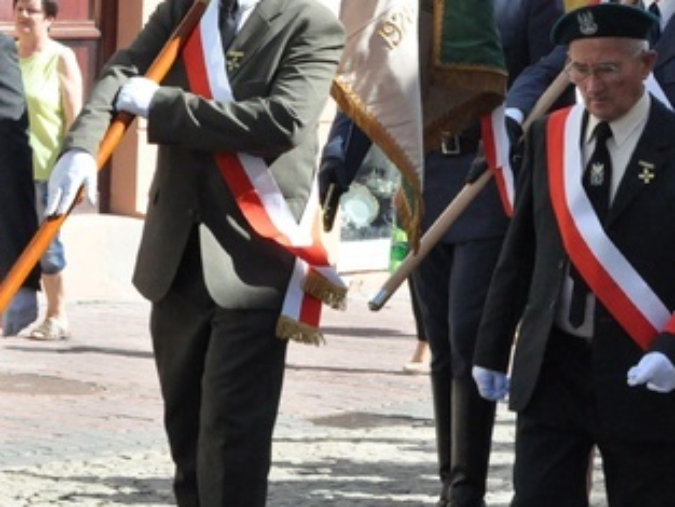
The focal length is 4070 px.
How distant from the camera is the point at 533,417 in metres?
10.2

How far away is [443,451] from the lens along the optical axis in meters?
13.2

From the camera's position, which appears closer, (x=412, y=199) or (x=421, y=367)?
(x=412, y=199)

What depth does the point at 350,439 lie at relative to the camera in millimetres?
16615

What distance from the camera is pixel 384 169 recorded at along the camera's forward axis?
25573 millimetres

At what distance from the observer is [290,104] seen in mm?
10715

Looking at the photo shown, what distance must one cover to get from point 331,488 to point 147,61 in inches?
154

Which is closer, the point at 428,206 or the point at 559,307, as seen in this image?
the point at 559,307

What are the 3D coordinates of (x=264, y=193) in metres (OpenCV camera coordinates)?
(-0.20, -0.16, 10.84)

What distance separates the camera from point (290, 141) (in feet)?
35.2

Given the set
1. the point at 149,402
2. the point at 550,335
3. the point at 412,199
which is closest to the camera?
the point at 550,335

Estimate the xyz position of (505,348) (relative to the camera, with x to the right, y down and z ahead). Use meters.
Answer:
(0.43, 0.24, 10.35)

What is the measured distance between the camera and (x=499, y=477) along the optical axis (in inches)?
613

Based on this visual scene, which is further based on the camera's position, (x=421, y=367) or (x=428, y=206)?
(x=421, y=367)

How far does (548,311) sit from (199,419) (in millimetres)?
1156

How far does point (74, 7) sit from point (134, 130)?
782 mm

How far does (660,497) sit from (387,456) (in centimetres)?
601

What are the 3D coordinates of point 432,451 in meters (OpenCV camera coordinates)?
(0.38, 0.79, 16.28)

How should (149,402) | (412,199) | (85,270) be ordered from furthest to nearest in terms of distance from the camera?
1. (85,270)
2. (149,402)
3. (412,199)

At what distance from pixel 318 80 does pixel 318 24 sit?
0.19 meters

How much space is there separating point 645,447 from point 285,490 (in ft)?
15.4

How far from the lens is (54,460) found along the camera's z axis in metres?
15.3

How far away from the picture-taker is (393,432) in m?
17.0
